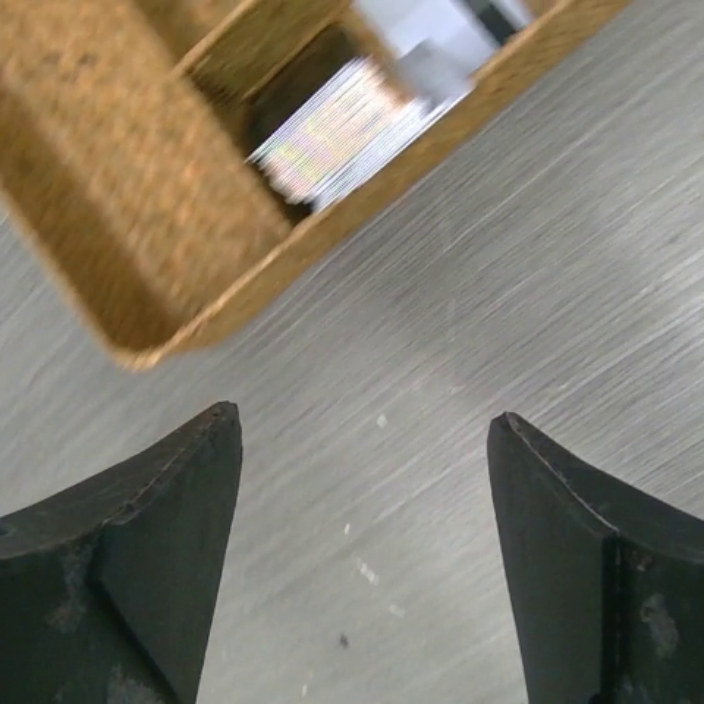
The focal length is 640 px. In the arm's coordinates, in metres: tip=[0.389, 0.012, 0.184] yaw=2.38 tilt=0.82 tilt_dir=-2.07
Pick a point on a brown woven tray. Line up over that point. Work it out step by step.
Brown woven tray: pixel (90, 91)
Spot straight below the gripper: (462, 356)
Offset right in the picture ≈ -0.197 m
Offset up in the picture ≈ 0.137 m
Picture right, in the arm's axes = (cos(yaw), sin(yaw)) = (cos(2.38), sin(2.38)) = (-0.724, 0.690)
Picture up, in the arm's axes = (-sin(yaw), cos(yaw)) = (-0.690, -0.724)
Move = offset right · picture right + offset up · picture up = -0.197 · (-0.724, 0.690) + 0.137 · (-0.690, -0.724) = (0.048, -0.235) m
Goal = tip + move = (0.389, 0.012) + (0.048, -0.235) = (0.437, -0.223) m
Length of the move = √(0.048² + (-0.235)²) = 0.240 m
Already lined up (within 0.02 m)? 0.240 ≥ 0.02, so no
